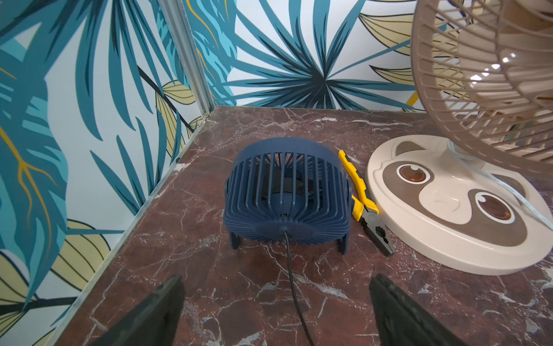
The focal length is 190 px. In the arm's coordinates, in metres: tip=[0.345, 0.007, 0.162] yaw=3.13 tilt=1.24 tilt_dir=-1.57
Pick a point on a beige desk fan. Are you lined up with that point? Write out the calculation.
Beige desk fan: at (477, 222)
Going straight down, the gripper lands at: (280, 331)
Offset right in the image ≈ 0.240 m
Offset up in the image ≈ 0.093 m
Image right, in the arm's axes = (cos(yaw), sin(yaw)) = (cos(3.13), sin(3.13)) = (-1.000, 0.012)
Image up, in the arm's axes = (-sin(yaw), cos(yaw)) = (-0.012, -1.000)
Move = offset right · image right + offset up · image up = 0.240 · (-1.000, 0.012) + 0.093 · (-0.012, -1.000) = (-0.241, -0.090) m
Target = tip + move = (0.345, 0.007) + (-0.241, -0.090) = (0.104, -0.083) m
Length of the move = √((-0.241)² + (-0.090)²) = 0.257 m
Lined up (within 0.02 m)? 0.257 ≥ 0.02, so no
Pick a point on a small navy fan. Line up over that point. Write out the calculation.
Small navy fan: at (277, 186)
Going straight down, the gripper lands at: (280, 331)
Offset right in the image ≈ 0.001 m
Offset up in the image ≈ 0.077 m
Image right, in the arm's axes = (cos(yaw), sin(yaw)) = (cos(3.13), sin(3.13)) = (-1.000, 0.012)
Image up, in the arm's axes = (-sin(yaw), cos(yaw)) = (-0.012, -1.000)
Move = offset right · image right + offset up · image up = 0.001 · (-1.000, 0.012) + 0.077 · (-0.012, -1.000) = (-0.002, -0.077) m
Target = tip + move = (0.345, 0.007) + (-0.002, -0.077) = (0.343, -0.070) m
Length of the move = √((-0.002)² + (-0.077)²) = 0.077 m
Lined up before the move (within 0.02 m)? 0.077 ≥ 0.02, so no
